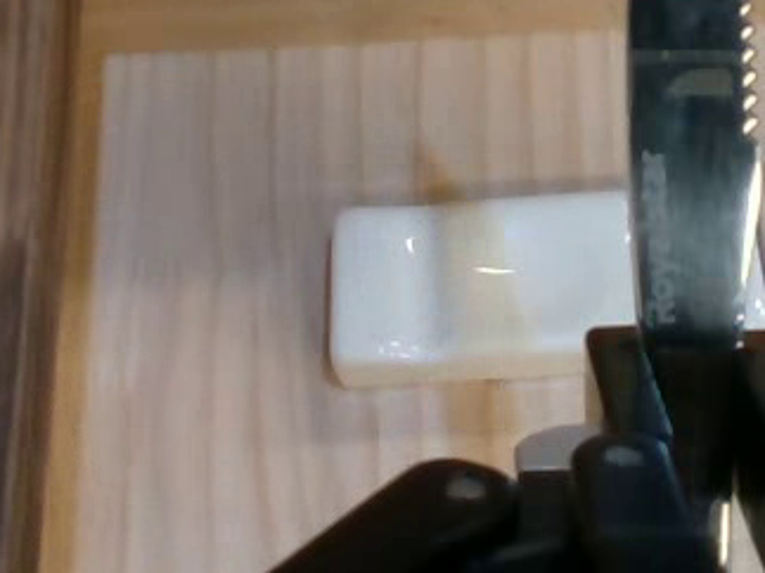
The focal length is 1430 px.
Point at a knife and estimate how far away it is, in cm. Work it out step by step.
Location: (695, 152)
Edge pixels: (627, 52), (750, 50)
Apparent size = √((750 − 627)² + (52 − 50)²) = 123 px
True size ≈ 1.4 cm
Distance from the camera = focal length × true size ÷ apparent size = 1430 × 1.4 ÷ 123 = 16.3 cm
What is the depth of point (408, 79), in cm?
39.1
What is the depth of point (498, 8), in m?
0.375
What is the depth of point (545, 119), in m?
0.384
